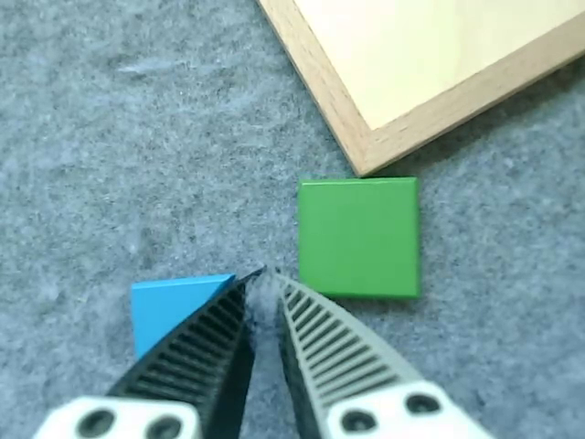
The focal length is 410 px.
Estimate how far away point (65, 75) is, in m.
0.150
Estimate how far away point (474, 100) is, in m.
0.121
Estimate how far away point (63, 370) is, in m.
0.145
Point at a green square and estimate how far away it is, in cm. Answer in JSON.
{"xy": [358, 238], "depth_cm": 12.0}
